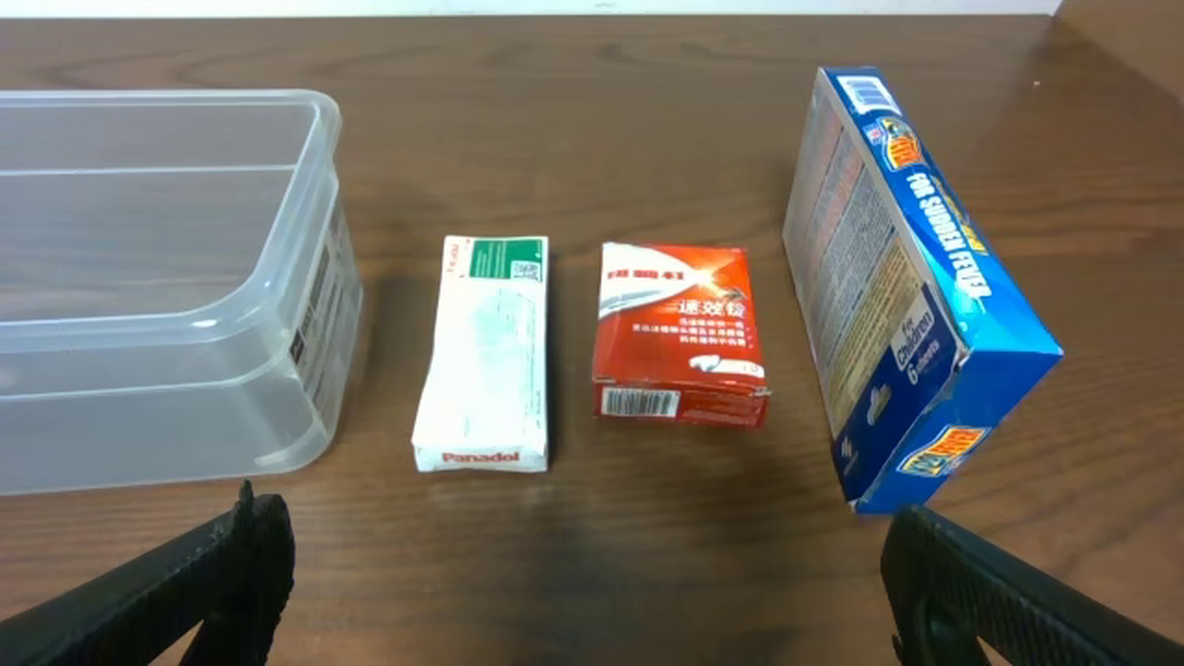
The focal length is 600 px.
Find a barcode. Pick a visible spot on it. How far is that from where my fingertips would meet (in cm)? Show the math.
Where the fingertips would meet: pixel (585, 551), depth ≈ 9.5 cm
Barcode: pixel (626, 400), depth ≈ 24.2 cm
Ahead = object depth - fingertip depth = 24.2 - 9.5 = 14.7 cm
Right of the fingertips ≈ 1.6 cm
Down from the fingertips ≈ -0.7 cm
Total distance = sqrt(ahead^2 + right^2 + down^2) = sqrt(14.7^2 + 1.6^2 + (-0.7)^2) = 14.8 cm
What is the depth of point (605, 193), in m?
0.363
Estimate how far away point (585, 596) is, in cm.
20.8
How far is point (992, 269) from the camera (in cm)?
17.6
